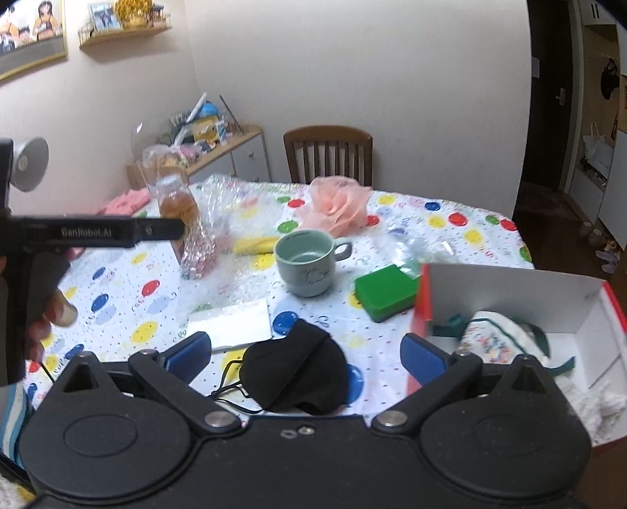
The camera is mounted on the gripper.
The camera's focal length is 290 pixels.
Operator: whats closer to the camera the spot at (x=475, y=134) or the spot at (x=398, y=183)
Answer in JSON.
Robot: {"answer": "spot at (x=475, y=134)"}
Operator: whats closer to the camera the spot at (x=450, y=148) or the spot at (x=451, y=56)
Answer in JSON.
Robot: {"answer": "spot at (x=451, y=56)"}
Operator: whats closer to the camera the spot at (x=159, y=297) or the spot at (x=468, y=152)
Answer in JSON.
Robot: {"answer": "spot at (x=159, y=297)"}
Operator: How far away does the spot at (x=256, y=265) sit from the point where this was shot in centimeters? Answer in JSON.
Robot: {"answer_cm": 51.5}
